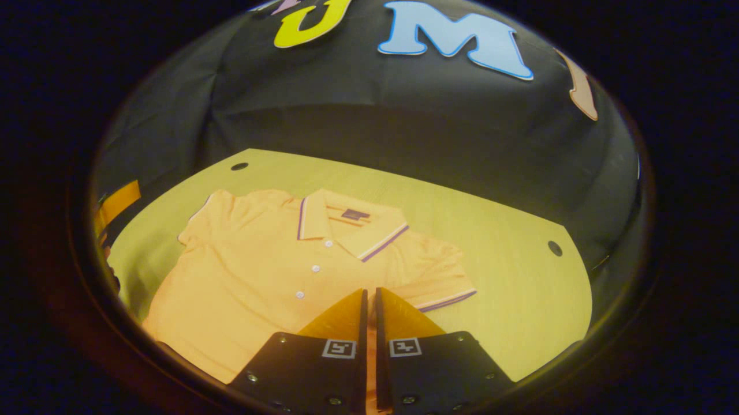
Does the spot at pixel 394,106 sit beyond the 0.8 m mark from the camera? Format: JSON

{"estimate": false}

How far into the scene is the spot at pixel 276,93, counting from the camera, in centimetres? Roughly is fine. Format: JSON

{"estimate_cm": 40}

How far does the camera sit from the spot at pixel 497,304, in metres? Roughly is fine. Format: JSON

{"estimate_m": 0.17}

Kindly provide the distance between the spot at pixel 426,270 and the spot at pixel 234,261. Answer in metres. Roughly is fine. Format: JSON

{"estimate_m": 0.23}

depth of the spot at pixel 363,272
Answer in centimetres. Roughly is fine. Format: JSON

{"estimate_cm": 20}

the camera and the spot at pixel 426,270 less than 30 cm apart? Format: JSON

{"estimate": true}

